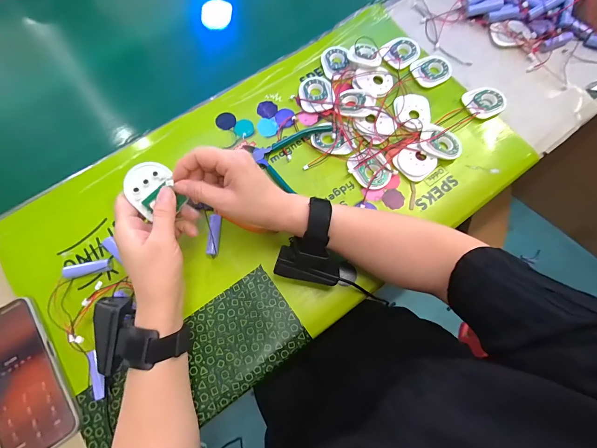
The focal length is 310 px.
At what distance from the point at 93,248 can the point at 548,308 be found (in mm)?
466

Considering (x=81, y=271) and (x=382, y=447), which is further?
(x=81, y=271)

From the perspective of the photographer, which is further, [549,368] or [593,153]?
[593,153]

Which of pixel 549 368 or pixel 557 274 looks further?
pixel 557 274

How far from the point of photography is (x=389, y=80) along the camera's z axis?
0.442m

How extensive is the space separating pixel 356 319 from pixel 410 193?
0.227m

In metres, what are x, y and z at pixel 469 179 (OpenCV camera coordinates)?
(0.223, -0.059, 0.401)

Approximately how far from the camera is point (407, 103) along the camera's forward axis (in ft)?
1.406

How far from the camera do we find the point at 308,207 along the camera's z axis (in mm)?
314

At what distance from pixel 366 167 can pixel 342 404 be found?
0.366 meters

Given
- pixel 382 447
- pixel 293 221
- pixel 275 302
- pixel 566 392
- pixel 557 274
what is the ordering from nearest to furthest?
pixel 566 392 < pixel 382 447 < pixel 293 221 < pixel 275 302 < pixel 557 274

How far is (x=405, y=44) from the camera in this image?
0.465m

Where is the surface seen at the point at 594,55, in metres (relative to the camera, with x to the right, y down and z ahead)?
(0.440, -0.250, 0.456)

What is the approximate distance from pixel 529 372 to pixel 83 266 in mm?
446

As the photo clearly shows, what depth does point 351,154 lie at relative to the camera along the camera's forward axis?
41.1cm

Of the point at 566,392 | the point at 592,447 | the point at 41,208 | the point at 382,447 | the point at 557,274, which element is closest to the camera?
the point at 592,447

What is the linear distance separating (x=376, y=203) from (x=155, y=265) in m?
0.266

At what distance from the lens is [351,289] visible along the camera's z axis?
1.176 feet

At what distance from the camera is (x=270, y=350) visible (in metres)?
0.341

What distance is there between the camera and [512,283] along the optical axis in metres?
0.268

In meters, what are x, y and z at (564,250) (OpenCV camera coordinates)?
(0.947, 0.095, 1.092)

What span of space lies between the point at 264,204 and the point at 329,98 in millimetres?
218

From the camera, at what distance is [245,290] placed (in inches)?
14.30
